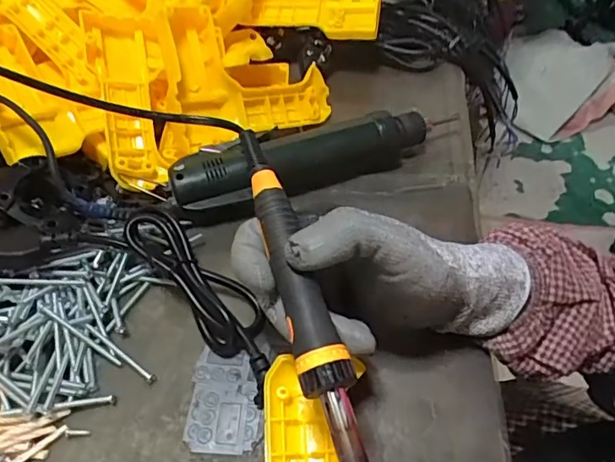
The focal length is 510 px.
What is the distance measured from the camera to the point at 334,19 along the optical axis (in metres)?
0.523

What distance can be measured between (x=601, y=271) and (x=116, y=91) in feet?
1.242

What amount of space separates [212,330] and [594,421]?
0.320m

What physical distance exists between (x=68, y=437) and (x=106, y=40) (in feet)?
1.055

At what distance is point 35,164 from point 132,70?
124 millimetres

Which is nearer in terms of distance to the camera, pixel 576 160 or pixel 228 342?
pixel 228 342

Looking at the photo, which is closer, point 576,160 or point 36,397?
point 36,397

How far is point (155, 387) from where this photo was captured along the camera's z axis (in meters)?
0.307

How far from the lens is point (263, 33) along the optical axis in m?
0.530

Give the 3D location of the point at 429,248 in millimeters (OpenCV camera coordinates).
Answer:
(60, 9, 252)

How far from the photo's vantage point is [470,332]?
0.306 meters

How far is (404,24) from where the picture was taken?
53.0 cm

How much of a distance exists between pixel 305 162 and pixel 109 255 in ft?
0.540

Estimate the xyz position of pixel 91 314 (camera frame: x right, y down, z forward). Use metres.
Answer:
(-0.140, 0.054, 0.324)

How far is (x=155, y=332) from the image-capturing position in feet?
1.094

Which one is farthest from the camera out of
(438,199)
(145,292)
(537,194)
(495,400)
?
(537,194)

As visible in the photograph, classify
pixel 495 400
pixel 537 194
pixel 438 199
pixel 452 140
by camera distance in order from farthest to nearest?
pixel 537 194 > pixel 452 140 > pixel 438 199 > pixel 495 400

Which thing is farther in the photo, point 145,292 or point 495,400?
point 145,292

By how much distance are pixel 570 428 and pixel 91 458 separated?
36.9 cm

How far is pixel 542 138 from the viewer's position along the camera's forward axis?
1.534 meters

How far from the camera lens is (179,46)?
0.415 meters

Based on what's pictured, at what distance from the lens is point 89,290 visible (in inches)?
13.15

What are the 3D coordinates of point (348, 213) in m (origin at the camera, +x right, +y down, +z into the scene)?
(0.018, -0.008, 0.231)
